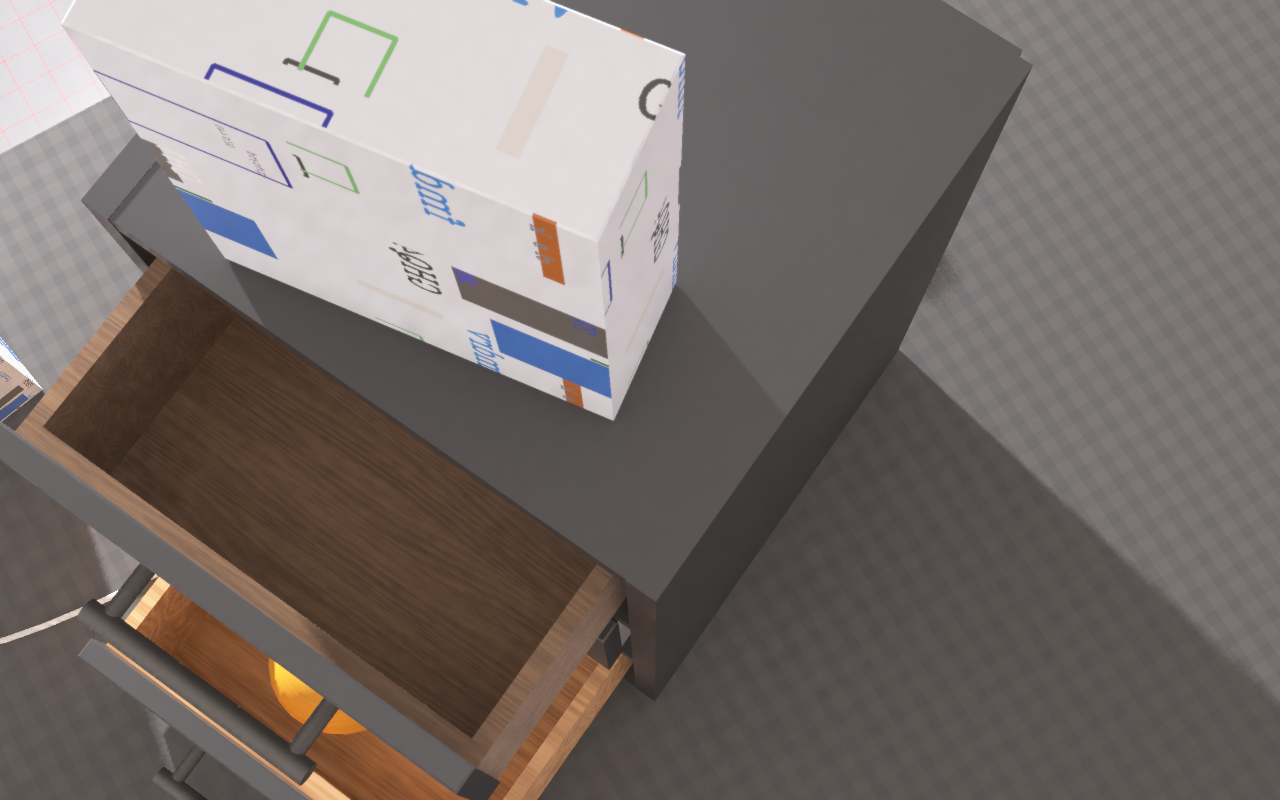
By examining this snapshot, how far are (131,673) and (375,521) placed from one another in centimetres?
22.1

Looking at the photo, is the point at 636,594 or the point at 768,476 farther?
the point at 768,476

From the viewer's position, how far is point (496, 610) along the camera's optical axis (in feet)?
2.59

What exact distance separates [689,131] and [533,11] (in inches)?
8.40

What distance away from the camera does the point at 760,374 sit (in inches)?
26.87

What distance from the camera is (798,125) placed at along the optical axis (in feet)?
2.33

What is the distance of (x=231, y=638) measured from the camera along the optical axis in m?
1.05

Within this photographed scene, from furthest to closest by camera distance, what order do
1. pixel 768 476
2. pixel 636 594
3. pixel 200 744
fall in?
1. pixel 200 744
2. pixel 768 476
3. pixel 636 594

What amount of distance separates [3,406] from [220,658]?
8.37 inches

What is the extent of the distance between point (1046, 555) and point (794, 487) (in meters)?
0.18

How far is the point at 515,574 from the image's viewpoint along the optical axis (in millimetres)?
794

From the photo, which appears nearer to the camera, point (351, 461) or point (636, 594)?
point (636, 594)

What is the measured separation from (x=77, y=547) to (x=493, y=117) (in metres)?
0.69

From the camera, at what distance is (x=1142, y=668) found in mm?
1061

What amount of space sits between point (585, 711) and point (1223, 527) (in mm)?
418

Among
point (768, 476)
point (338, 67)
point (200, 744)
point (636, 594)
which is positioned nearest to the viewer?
point (338, 67)

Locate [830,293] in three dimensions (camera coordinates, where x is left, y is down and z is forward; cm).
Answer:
(-7.5, -4.2, 69.0)

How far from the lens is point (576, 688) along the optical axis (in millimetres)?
1043

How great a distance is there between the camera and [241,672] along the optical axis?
3.436ft

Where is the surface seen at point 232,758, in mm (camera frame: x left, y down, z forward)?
(214, 188, 923)

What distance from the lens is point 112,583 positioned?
1.08 m

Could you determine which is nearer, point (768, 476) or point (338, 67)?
point (338, 67)

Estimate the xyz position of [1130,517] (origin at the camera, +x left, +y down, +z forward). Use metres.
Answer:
(-0.303, 0.073, 1.085)
